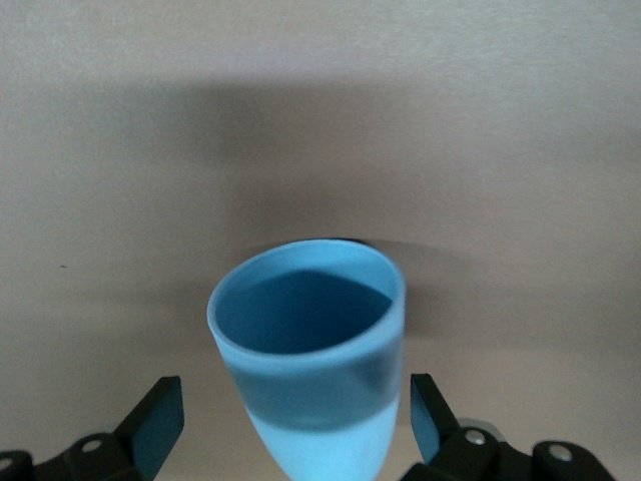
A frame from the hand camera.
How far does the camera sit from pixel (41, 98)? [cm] 17.2
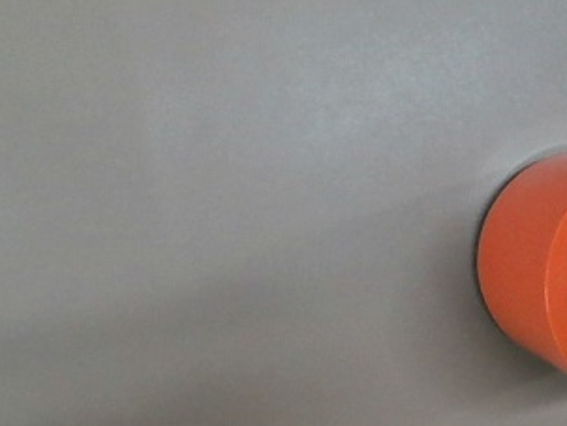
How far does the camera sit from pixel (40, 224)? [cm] 62.4
